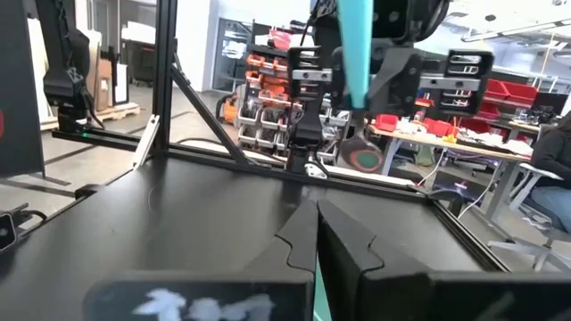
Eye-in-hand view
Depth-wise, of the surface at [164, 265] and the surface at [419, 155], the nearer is the surface at [164, 265].
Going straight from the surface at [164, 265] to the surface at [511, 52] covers 5.5 m.
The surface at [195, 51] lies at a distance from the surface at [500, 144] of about 4.3 m.
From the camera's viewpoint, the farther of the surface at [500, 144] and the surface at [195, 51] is the surface at [195, 51].
